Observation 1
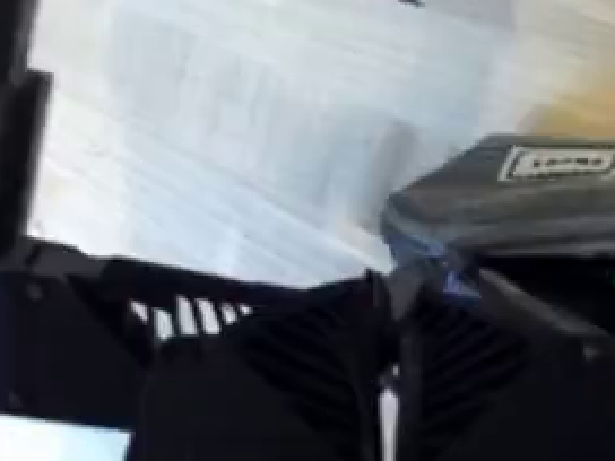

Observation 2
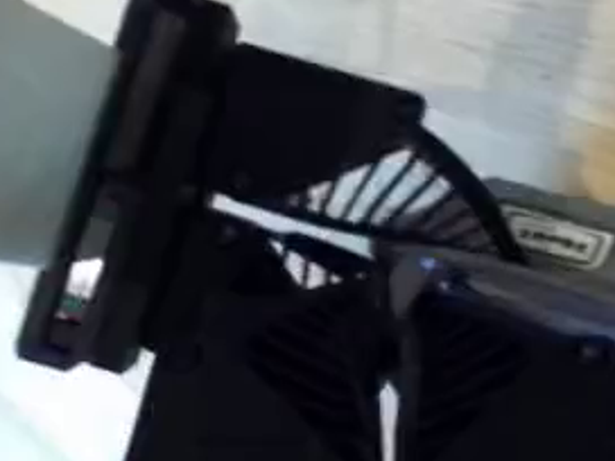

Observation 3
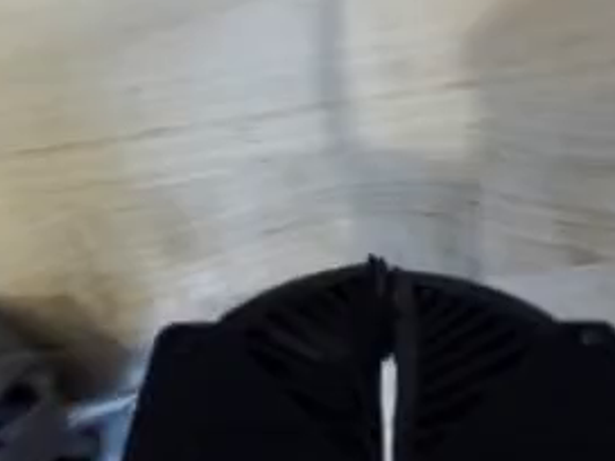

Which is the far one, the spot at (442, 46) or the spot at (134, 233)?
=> the spot at (134, 233)
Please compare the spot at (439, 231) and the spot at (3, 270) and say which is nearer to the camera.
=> the spot at (439, 231)
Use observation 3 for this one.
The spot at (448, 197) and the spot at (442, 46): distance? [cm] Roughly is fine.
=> 5 centimetres
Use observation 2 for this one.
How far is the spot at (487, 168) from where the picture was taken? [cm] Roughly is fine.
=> 33 centimetres
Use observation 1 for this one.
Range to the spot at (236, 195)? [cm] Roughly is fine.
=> 38 centimetres
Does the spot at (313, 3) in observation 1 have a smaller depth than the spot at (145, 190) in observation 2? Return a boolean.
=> false
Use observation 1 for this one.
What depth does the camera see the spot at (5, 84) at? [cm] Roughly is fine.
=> 21 centimetres
